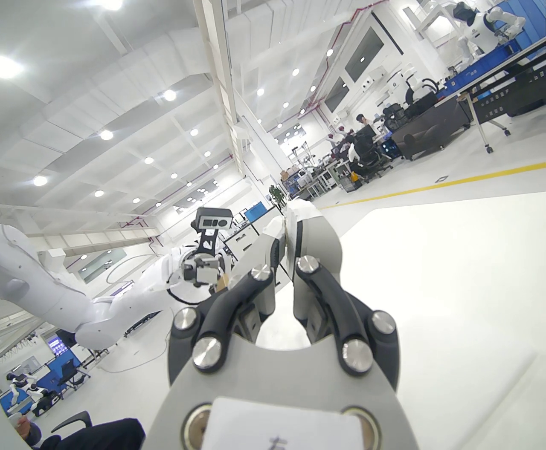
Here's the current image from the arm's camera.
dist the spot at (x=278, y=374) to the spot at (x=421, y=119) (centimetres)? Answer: 422.1
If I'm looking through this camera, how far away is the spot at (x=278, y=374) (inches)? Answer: 2.0
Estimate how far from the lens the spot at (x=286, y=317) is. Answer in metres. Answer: 0.514
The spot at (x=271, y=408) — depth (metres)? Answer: 0.044
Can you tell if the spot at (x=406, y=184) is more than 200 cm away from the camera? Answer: Yes
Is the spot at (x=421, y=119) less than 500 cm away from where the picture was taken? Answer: Yes
